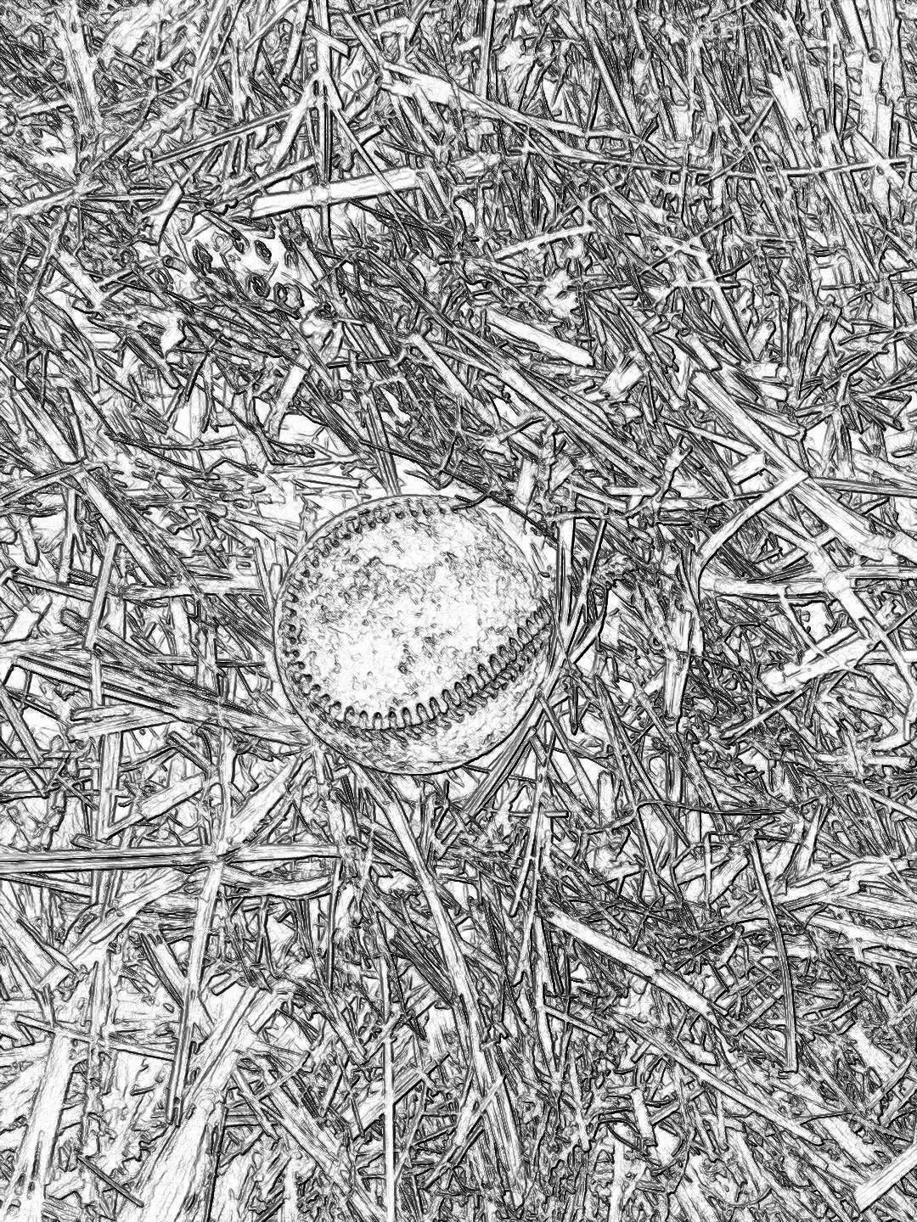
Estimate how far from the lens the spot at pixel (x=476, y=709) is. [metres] 0.53 metres.
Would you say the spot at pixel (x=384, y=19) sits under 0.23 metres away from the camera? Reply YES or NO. NO.
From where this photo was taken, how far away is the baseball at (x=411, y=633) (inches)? 21 inches.
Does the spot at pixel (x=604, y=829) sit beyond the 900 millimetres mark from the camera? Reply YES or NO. NO.
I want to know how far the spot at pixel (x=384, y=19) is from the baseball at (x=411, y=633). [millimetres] 164 millimetres.
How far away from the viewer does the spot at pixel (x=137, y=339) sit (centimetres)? 54 centimetres.
